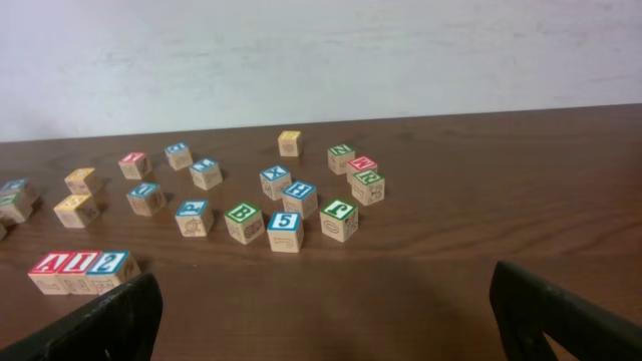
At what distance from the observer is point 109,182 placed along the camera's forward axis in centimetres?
49.5

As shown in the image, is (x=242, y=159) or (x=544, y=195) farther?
(x=242, y=159)

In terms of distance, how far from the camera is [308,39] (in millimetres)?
539

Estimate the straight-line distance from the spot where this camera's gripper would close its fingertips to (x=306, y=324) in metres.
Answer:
0.19

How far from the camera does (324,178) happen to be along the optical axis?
1.482ft

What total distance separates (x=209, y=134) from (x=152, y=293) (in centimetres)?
55.5

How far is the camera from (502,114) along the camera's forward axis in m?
0.58

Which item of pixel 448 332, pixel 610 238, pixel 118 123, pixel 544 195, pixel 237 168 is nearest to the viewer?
pixel 448 332

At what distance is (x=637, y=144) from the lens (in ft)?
1.49

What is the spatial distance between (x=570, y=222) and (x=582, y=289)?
3.66 inches

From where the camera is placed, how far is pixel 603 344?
0.06 meters

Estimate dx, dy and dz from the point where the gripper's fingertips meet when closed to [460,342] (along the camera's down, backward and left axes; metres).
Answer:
(0.089, -0.149, -0.108)

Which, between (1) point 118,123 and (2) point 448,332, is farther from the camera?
(1) point 118,123

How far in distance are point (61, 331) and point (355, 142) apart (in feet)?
1.60

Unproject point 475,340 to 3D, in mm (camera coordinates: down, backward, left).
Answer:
(122, -244, -120)

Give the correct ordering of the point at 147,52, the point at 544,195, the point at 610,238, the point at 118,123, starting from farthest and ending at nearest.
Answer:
the point at 118,123 > the point at 147,52 > the point at 544,195 > the point at 610,238

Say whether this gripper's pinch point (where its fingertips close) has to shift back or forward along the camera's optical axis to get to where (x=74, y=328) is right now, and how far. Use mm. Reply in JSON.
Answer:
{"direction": "back", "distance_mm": 29}

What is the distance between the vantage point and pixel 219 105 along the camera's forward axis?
0.61 metres

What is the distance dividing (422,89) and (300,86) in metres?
0.22

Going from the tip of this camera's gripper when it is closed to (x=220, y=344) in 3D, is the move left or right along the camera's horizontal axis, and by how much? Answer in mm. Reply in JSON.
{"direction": "left", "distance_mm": 78}

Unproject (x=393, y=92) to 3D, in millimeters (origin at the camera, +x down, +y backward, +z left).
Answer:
(-154, -580, -135)

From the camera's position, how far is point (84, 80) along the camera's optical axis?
0.59 m

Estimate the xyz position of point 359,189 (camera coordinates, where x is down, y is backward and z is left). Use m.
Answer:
(0.012, -0.395, -0.050)

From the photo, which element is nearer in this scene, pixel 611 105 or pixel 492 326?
pixel 492 326

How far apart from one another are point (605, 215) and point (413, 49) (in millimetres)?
354

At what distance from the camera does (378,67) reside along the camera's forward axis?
1.834ft

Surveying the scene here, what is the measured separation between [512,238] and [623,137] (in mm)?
316
